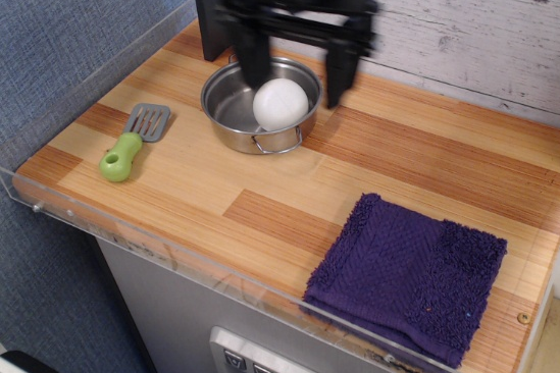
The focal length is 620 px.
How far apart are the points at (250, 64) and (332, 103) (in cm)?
5.6
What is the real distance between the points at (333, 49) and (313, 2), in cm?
2.7
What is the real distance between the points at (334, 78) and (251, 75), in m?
0.06
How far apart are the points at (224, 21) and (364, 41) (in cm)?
9.2
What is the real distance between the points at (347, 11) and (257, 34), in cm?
6.9
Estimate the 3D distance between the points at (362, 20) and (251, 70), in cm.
7.8
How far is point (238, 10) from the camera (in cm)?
36.3
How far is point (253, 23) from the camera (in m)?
0.37
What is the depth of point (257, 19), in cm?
36.6
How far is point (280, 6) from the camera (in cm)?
34.2
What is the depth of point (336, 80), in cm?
35.9
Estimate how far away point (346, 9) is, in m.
0.33
